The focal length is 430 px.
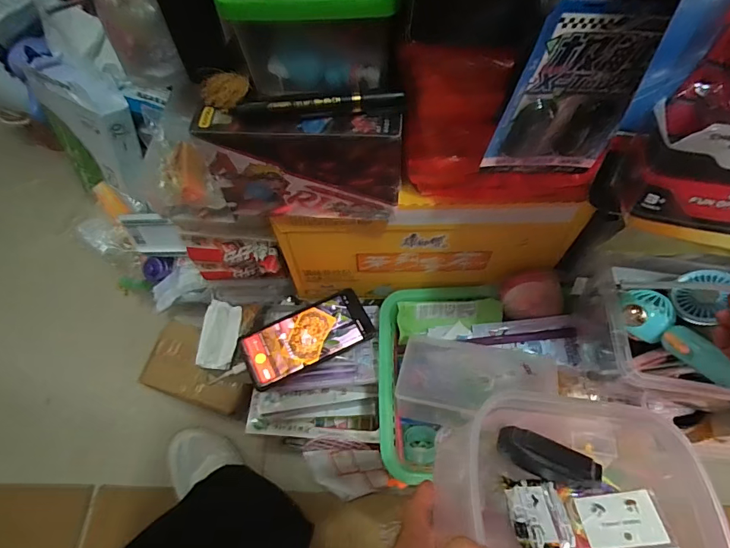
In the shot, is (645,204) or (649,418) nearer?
(645,204)

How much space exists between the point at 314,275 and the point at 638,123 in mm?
390

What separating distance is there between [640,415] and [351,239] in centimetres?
31.8

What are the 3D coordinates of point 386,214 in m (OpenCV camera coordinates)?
(0.020, -0.057, 0.411)

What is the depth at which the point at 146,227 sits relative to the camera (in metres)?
0.739

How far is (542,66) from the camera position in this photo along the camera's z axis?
25.3cm

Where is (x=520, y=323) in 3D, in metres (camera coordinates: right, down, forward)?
(0.204, 0.065, 0.566)

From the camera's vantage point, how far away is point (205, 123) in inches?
13.42

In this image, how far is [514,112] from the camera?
0.282m

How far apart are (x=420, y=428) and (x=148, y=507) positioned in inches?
19.50

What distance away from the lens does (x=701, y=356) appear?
40.8cm

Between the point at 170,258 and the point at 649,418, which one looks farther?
the point at 170,258

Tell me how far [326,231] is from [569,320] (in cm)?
33.1

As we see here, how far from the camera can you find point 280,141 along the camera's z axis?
33.6cm

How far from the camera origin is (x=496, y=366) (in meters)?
0.536

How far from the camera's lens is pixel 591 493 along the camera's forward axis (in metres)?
0.381

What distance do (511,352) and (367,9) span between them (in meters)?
0.412

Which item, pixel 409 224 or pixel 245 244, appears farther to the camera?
pixel 245 244

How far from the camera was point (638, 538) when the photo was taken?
1.135 feet

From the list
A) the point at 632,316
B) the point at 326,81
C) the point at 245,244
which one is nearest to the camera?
the point at 326,81

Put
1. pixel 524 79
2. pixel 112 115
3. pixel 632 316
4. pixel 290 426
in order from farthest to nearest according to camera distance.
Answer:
pixel 112 115, pixel 290 426, pixel 632 316, pixel 524 79

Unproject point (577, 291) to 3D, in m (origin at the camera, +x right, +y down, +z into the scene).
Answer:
(0.266, 0.022, 0.541)

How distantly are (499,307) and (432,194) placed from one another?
219mm
